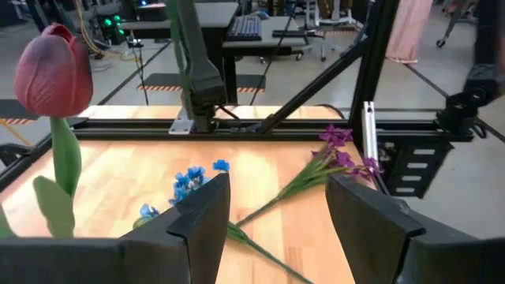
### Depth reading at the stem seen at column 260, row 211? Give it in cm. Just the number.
44.3

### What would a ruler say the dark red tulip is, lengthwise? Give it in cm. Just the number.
4.7

